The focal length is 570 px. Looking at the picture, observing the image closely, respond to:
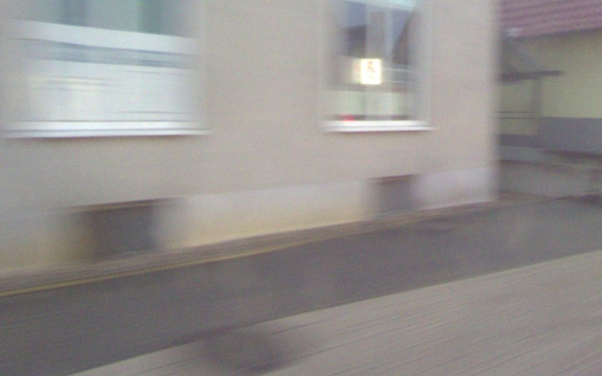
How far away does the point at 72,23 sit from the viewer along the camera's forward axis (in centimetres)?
517

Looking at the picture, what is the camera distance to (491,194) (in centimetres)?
889

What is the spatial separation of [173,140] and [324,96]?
191 centimetres

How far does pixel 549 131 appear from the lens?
14906mm

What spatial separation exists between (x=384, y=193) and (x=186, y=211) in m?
2.96

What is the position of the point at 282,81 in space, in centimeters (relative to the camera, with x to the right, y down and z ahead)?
(-20, -116, 634)

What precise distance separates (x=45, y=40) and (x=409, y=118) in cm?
457

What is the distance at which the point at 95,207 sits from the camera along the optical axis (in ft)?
17.9

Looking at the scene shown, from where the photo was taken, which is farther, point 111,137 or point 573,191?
point 573,191

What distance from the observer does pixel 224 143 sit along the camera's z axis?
5.96 meters

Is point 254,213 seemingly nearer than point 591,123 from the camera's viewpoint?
Yes

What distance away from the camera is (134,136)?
5431mm

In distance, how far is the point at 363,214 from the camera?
7251mm

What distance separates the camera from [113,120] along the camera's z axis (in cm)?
539

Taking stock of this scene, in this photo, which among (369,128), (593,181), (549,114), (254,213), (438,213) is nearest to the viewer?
(254,213)

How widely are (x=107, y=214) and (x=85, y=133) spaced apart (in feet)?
2.56

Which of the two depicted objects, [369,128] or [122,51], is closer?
[122,51]

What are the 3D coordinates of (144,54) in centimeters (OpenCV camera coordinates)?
(-147, -122, 546)

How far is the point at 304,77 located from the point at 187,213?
78.1 inches

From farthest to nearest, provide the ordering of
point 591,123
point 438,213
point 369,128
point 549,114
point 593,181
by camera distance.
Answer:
point 549,114 → point 591,123 → point 593,181 → point 438,213 → point 369,128

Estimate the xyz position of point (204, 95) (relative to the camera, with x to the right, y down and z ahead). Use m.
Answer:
(-0.96, -0.90, 5.78)

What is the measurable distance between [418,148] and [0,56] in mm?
5083

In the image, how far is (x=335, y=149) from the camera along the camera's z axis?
6.86m
